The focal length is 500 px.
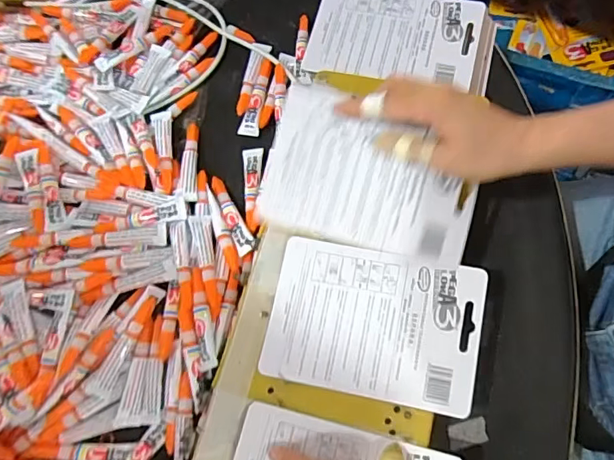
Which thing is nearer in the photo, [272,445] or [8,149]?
[272,445]

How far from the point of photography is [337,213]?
0.390 m

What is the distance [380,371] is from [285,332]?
0.081m

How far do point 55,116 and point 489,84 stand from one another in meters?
0.437

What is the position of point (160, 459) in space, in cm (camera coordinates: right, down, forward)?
(-11.5, 18.6, 44.0)

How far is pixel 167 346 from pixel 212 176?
0.526 ft

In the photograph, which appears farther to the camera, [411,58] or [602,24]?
[602,24]

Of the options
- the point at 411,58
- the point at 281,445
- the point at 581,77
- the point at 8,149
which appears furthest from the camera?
the point at 581,77

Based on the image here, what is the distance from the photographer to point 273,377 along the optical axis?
0.401 meters

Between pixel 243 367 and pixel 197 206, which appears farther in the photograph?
pixel 197 206

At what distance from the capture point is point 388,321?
391 mm

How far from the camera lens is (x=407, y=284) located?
0.390 meters

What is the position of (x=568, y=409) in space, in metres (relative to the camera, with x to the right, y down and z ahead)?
(0.218, 0.149, 0.394)

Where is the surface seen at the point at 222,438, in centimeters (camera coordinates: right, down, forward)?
(-6.0, 15.6, 39.9)

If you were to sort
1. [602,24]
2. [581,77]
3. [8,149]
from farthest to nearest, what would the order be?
[602,24]
[581,77]
[8,149]

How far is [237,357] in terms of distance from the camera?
41.3 centimetres

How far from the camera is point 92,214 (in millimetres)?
506

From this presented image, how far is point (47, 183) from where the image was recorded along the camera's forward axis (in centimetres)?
50.4

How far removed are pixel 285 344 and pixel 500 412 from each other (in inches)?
7.22

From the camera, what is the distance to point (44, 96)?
0.552m

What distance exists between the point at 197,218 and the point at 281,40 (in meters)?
0.213

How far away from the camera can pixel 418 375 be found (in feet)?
1.230

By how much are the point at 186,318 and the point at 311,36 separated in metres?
0.292
